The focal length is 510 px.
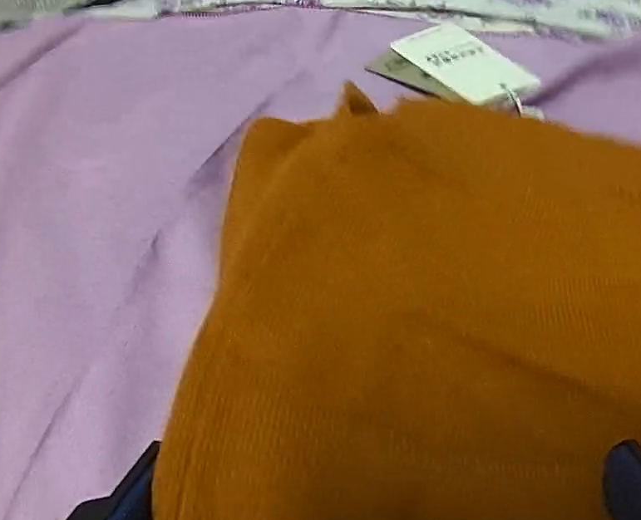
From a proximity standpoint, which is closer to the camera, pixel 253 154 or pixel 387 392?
pixel 387 392

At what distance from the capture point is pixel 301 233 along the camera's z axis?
0.492 feet

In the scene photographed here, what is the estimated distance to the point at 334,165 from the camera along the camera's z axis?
0.171 metres

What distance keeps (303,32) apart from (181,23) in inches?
4.42

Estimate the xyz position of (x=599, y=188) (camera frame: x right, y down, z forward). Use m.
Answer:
(0.099, -0.027, 0.162)

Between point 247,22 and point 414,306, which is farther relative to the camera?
point 247,22

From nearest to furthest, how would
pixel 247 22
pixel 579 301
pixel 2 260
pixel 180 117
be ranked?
pixel 579 301 < pixel 2 260 < pixel 180 117 < pixel 247 22

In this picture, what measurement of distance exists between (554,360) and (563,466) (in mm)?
28

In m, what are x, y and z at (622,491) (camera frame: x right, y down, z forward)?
(0.060, 0.046, 0.082)

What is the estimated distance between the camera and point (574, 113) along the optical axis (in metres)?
0.233

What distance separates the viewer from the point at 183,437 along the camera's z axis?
10.5 centimetres

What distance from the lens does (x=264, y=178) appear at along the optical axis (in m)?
0.179

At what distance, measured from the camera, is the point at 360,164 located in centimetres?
17.3

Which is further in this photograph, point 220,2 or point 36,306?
point 220,2

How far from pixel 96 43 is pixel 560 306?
392 mm

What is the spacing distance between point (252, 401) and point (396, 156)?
0.342 feet

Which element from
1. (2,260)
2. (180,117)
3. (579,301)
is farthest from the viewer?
(180,117)

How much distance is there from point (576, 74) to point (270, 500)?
0.264 metres

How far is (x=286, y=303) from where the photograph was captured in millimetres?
131

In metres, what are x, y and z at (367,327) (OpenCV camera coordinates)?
(0.012, 0.017, 0.127)

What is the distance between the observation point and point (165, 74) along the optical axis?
0.991 ft

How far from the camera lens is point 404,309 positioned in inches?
5.16

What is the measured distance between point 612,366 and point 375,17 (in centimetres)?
27.4
